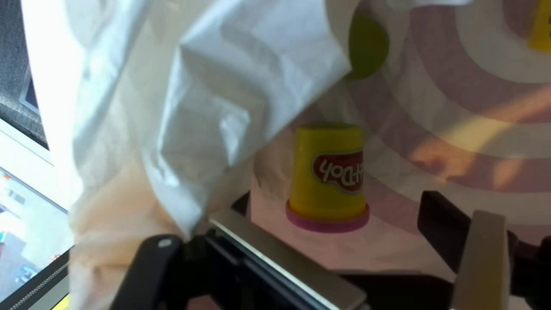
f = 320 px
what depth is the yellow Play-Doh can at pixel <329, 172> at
17.0 centimetres.
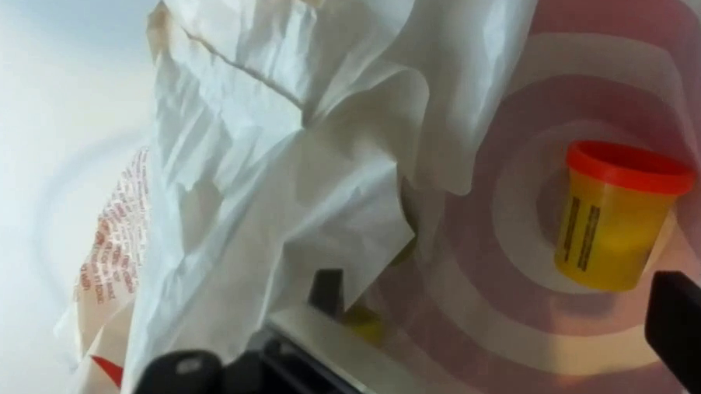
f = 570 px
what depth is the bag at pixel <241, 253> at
15.5 centimetres.
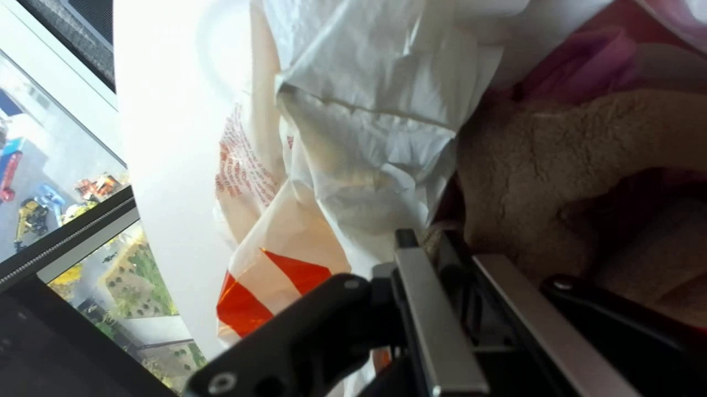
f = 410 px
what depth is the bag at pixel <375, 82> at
13.8 centimetres.
